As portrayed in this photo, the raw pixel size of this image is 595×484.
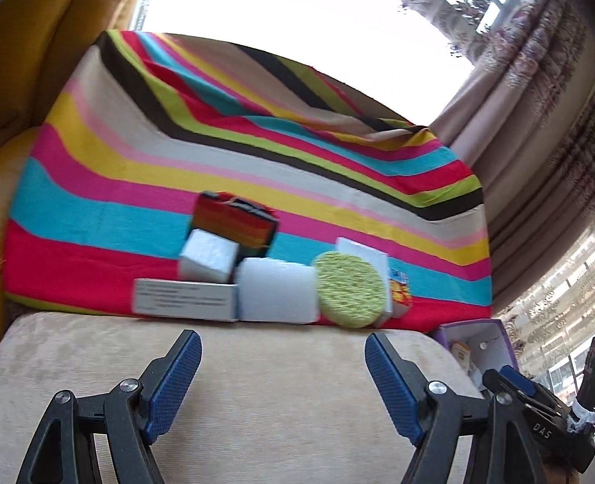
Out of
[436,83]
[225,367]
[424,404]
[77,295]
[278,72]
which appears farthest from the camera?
[436,83]

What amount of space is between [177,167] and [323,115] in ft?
1.45

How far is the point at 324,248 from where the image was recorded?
0.31 metres

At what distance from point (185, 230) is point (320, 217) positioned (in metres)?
0.18

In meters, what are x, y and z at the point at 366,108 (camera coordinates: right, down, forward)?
(0.201, -0.384, 0.651)

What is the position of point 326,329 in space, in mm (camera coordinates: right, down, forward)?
(23, 67, 193)

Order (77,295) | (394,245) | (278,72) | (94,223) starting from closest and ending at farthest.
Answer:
(77,295), (94,223), (394,245), (278,72)

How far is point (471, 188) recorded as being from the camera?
0.53 m

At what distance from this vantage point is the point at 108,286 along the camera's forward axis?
0.553ft

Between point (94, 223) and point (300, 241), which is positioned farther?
point (300, 241)

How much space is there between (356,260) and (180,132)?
0.34 meters

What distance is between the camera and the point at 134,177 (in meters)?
0.26

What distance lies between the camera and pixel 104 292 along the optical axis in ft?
0.54

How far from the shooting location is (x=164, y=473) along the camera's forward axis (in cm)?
6.3

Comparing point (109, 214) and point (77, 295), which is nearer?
point (77, 295)

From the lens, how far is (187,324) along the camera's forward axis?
15.2 centimetres

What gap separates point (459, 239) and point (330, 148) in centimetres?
37.2

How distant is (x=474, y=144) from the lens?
1.789ft

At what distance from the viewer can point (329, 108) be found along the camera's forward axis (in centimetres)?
62.8

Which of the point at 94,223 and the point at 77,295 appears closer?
the point at 77,295

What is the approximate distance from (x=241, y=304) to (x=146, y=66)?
1.350ft

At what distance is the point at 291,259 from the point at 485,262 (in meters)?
0.48

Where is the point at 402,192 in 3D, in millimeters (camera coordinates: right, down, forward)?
(264, -128, 604)
